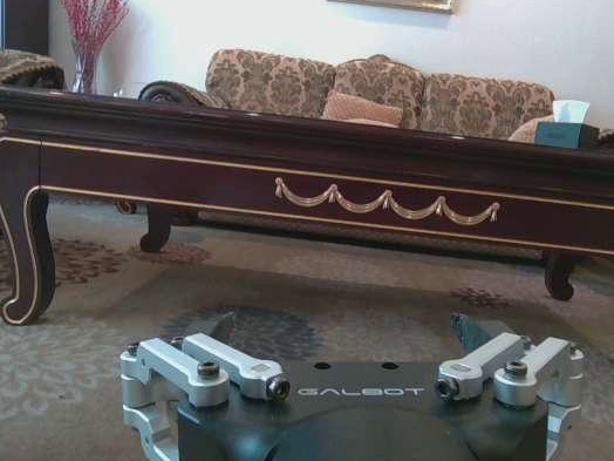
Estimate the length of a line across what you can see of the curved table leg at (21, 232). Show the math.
Actual size ≈ 40.7 cm
Edges: (13, 139), (30, 322)
Size in the image = √((30 − 13)² + (322 − 139)²) = 184 px
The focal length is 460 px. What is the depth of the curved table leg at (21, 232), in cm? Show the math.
Distance from the camera = focal length × actual size ÷ size in the image = 460 × 40.7 ÷ 184 = 101.8 cm
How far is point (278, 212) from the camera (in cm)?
94.6
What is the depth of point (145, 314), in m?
1.157
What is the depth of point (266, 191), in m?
0.950
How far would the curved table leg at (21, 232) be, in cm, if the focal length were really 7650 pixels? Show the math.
Distance from the camera = focal length × actual size ÷ size in the image = 7650 × 40.7 ÷ 184 = 1692.1 cm
